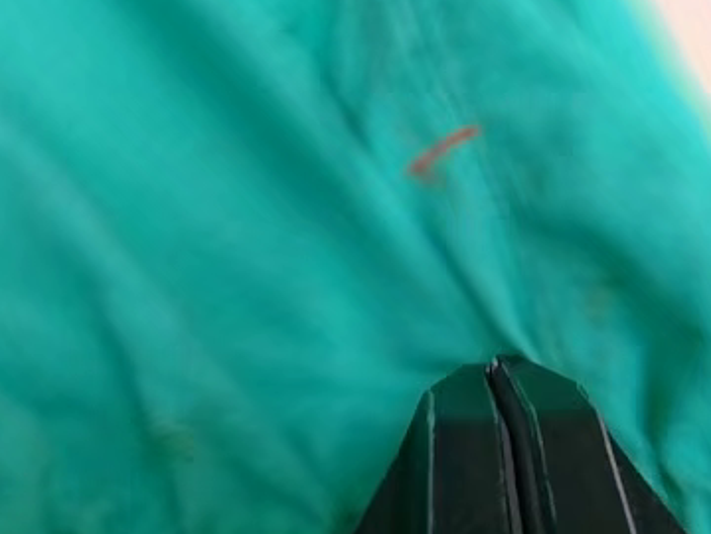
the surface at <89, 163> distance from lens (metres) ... 0.098
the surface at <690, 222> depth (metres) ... 0.093
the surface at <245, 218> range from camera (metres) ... 0.097
